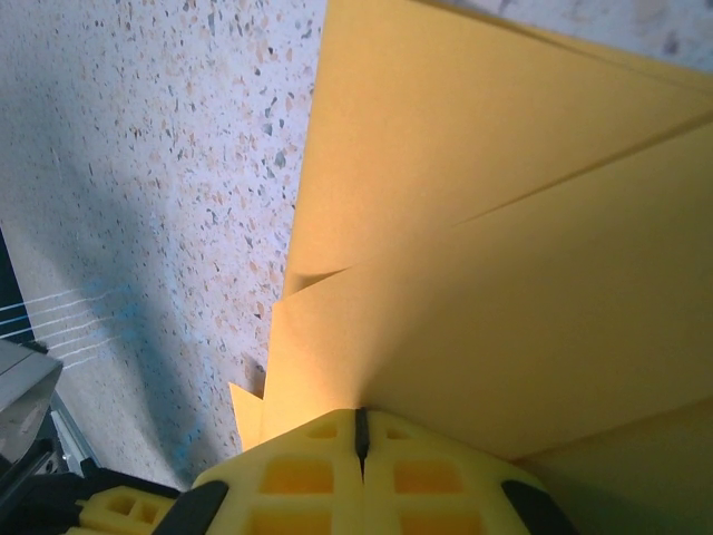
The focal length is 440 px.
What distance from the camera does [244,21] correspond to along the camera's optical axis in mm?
88

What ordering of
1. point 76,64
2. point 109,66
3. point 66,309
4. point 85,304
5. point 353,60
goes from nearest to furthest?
point 353,60 → point 109,66 → point 76,64 → point 85,304 → point 66,309

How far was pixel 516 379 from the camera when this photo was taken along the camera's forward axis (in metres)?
0.066

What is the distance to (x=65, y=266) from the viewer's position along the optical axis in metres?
0.287

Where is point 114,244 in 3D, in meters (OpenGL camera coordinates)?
(-0.109, 0.012, -0.194)

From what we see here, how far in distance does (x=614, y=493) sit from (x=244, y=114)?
0.097 meters

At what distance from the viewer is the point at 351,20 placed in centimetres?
6.8

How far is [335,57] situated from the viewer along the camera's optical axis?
0.238 ft

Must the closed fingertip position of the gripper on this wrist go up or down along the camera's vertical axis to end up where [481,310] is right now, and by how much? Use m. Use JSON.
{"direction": "up", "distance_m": 0.029}

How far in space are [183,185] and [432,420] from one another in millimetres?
97

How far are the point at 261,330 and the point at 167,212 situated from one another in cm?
5.6

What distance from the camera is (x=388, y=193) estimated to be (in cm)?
7.2

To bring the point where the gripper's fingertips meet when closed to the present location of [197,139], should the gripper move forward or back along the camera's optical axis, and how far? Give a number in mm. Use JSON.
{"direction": "forward", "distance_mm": 22}

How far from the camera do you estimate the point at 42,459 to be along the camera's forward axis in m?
0.194

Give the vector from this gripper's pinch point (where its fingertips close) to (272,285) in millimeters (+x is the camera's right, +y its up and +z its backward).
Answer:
(-23, 31, -15)

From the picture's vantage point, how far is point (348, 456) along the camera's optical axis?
69 mm

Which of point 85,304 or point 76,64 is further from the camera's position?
point 85,304

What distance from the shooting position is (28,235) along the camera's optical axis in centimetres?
36.2

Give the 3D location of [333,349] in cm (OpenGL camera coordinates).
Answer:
(-0.5, -1.7, -9.4)

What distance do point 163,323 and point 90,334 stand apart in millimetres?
148

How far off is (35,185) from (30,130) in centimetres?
4.6

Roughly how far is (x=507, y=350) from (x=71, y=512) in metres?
0.181

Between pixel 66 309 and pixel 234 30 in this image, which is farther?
pixel 66 309

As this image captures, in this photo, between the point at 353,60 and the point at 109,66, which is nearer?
the point at 353,60

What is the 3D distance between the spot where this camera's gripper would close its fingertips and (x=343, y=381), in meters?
0.012

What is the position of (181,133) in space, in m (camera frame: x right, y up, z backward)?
(-0.049, 0.039, -0.120)

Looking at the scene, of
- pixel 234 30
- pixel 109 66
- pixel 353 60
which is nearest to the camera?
pixel 353 60
